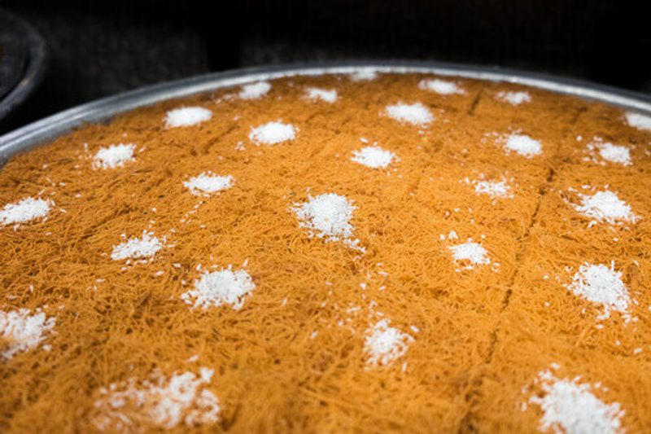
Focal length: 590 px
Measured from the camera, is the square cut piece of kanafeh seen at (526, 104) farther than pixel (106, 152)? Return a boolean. True
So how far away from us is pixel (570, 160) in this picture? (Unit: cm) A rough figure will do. Depth: 32 cm.
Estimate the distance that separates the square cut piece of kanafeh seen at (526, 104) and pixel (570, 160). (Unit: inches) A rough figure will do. I'd say 3 in.
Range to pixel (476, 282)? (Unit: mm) Approximately 250 mm.
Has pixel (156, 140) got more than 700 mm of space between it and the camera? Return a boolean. False
